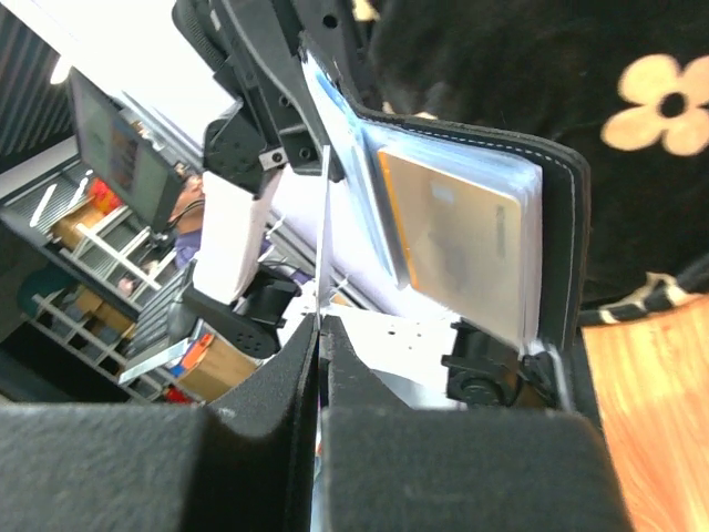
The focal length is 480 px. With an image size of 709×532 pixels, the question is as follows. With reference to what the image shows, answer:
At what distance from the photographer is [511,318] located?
0.558 feet

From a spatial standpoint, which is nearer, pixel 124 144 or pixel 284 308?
pixel 284 308

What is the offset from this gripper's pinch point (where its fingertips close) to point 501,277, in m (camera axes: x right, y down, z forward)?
(0.058, -0.015, 0.010)

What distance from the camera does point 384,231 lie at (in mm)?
192

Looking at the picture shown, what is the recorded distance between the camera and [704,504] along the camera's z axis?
1.233 feet

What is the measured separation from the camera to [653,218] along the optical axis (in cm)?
46.8

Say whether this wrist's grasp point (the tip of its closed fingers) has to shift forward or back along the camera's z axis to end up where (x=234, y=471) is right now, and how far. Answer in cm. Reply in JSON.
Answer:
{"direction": "back", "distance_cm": 10.6}

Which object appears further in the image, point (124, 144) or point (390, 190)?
point (124, 144)

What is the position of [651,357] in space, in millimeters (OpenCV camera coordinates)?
(309, 95, 499)

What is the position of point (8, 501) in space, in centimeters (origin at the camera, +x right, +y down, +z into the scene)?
(-2.2, 1.5, 2.9)

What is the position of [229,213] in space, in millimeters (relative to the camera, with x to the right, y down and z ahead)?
(-115, -49, 437)

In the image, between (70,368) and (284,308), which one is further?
(70,368)

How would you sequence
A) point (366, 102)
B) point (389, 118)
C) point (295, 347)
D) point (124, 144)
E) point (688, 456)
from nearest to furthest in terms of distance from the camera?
point (295, 347) < point (389, 118) < point (366, 102) < point (688, 456) < point (124, 144)

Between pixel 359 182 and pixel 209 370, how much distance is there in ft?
14.365

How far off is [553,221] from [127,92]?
776 millimetres

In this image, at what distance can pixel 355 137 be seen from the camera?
175 millimetres

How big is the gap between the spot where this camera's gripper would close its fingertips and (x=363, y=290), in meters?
0.738

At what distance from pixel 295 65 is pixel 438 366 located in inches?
13.80

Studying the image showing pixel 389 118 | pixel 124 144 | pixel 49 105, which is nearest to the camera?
pixel 389 118

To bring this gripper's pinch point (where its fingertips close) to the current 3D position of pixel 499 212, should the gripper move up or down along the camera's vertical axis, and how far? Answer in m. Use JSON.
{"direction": "up", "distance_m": 0.034}

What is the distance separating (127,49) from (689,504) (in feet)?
2.796

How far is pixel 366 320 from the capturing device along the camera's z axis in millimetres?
529

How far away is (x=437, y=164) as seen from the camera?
0.149m

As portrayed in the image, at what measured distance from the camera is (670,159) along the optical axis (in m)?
0.436

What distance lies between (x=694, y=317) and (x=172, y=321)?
0.622m

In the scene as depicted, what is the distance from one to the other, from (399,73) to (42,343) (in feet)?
15.342

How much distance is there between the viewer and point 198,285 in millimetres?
531
